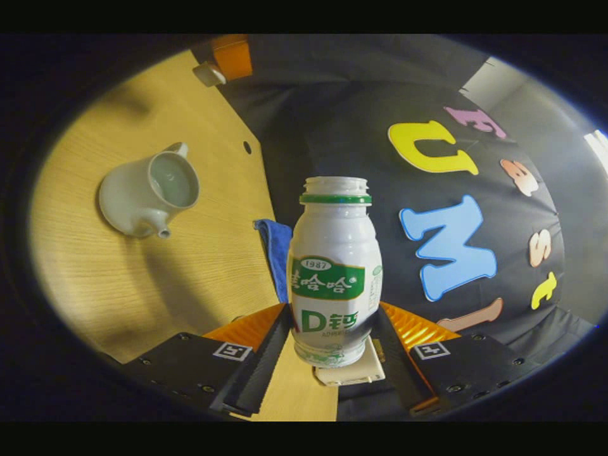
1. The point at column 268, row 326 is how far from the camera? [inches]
Somewhere near 4.1 in.
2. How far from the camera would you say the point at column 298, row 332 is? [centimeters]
About 12.0 cm from the camera.
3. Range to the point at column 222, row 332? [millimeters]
Approximately 94 mm.
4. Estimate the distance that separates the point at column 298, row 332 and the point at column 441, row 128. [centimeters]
It's about 89.4 cm.
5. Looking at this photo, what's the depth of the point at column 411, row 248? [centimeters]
51.6 cm, roughly.
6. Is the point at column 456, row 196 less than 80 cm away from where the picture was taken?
yes
